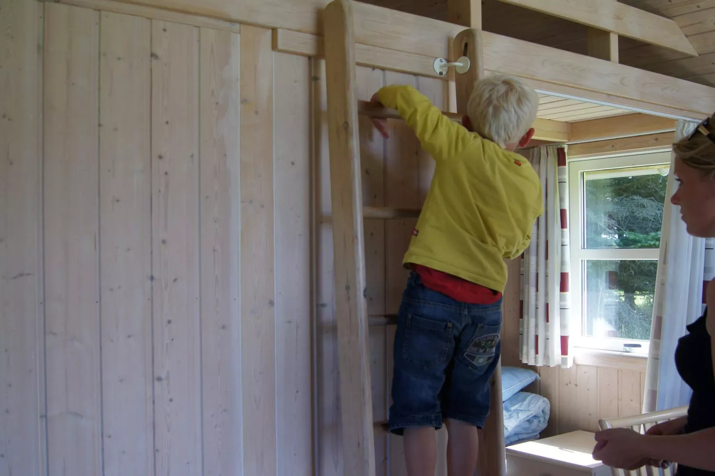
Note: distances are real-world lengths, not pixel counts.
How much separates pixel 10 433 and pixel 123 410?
0.24 metres

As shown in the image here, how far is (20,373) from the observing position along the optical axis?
1.42 metres

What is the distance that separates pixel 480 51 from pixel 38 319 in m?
1.50

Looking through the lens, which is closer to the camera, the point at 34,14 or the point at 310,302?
the point at 34,14

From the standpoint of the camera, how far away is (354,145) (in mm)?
1723

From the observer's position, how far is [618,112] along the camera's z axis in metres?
4.14

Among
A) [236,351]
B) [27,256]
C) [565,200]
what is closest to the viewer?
[27,256]

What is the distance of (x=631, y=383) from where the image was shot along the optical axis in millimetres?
4234

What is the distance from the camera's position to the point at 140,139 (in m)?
1.58

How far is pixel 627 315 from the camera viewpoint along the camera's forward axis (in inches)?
174

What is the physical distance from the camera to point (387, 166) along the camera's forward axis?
79.6 inches

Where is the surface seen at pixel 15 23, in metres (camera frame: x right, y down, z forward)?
(-0.79, -0.50, 1.45)

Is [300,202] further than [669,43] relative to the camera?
No

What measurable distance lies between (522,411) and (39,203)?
12.2ft

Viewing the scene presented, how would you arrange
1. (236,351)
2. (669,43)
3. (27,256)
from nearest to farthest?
(27,256)
(236,351)
(669,43)

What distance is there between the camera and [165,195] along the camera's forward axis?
1613mm

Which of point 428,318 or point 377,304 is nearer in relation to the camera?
point 428,318

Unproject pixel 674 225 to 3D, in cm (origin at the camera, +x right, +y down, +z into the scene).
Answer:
(187, -7, 369)

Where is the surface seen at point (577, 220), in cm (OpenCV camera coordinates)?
(163, -13, 464)

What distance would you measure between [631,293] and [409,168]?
298cm

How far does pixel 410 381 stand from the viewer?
167cm

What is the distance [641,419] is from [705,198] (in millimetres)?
1016

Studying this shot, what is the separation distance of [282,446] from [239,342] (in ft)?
1.09
